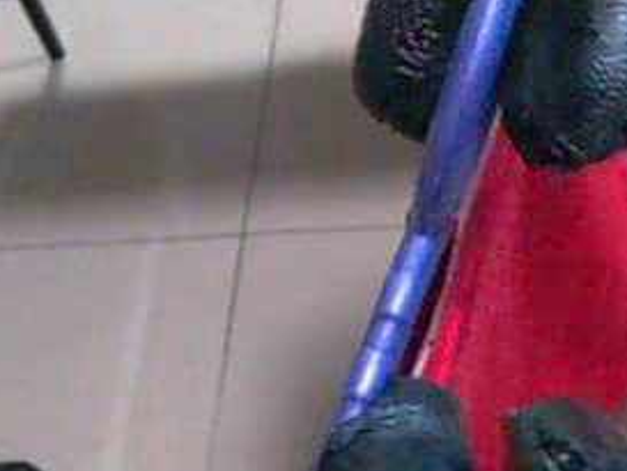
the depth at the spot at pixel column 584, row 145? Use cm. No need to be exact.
11
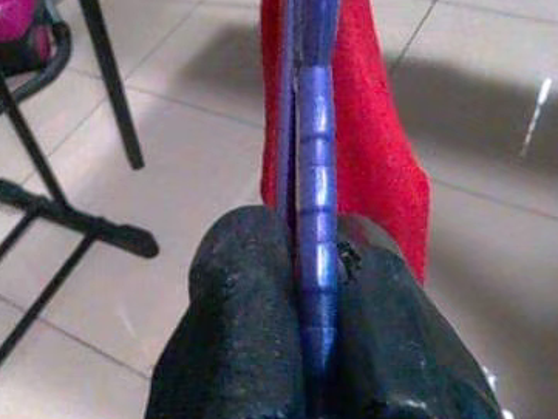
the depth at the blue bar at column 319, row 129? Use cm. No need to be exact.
8
